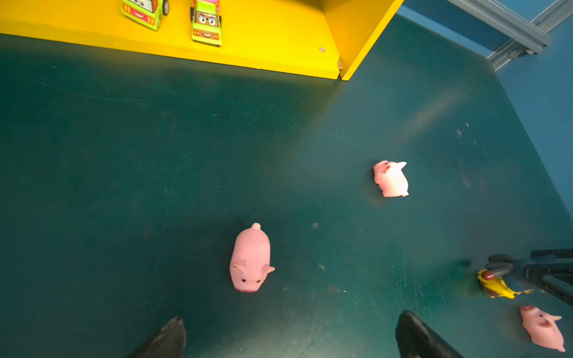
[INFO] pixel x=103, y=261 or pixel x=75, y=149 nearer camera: pixel x=103, y=261
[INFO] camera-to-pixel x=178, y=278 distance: 155 mm
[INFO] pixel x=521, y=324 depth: 267 mm
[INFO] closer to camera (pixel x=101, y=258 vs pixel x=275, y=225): pixel x=101, y=258
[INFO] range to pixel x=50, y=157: 159 mm
